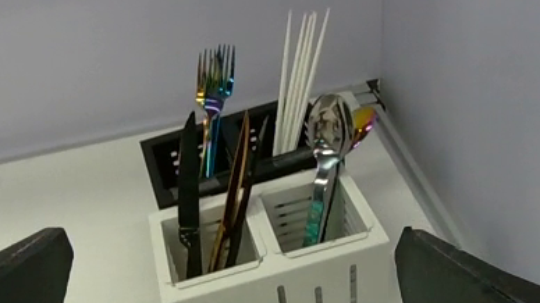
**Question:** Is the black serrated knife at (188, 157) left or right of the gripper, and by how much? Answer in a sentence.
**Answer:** It comes to 40 mm to the left.

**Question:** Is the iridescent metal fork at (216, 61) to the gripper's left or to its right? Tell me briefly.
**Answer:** Left, judging by the image.

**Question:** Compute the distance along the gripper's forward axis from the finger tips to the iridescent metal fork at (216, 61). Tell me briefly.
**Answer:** 366 mm from the fingertips.

